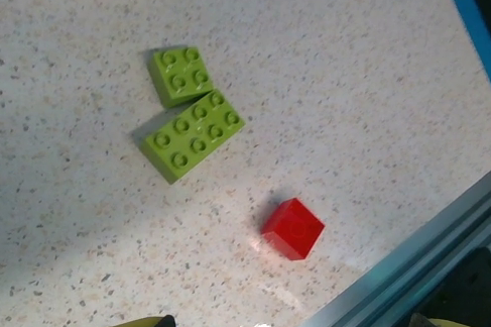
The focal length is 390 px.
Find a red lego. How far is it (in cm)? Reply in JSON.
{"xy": [291, 229], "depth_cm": 27.0}
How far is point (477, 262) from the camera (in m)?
0.391
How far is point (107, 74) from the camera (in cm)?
24.9
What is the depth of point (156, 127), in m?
0.259
